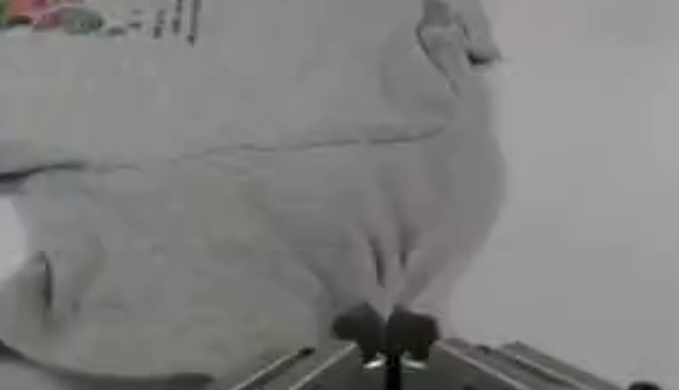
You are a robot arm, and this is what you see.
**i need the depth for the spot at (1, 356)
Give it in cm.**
21.3 cm

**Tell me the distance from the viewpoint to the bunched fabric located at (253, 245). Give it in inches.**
9.8 in

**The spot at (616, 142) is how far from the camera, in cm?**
32.9 cm

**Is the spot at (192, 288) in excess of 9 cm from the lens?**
yes

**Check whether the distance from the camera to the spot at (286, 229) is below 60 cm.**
yes

